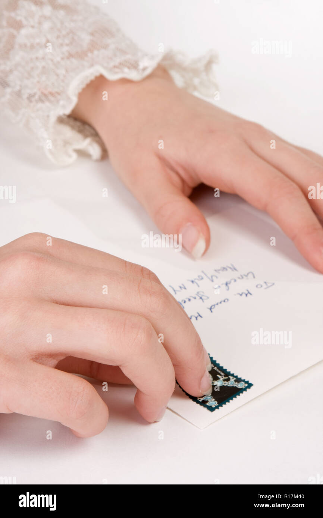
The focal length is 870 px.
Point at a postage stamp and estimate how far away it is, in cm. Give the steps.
Location: (221, 387)
Opposite edges: (198, 403), (238, 376)
Apparent size = √((238 − 198)² + (403 − 376)²) = 48 px
Real size ≈ 2.3 cm
Distance = focal length × real size ÷ apparent size = 870 × 2.3 ÷ 48 = 41.7 cm
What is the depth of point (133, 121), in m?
0.59
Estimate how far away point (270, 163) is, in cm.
53.8
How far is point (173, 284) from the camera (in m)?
0.48
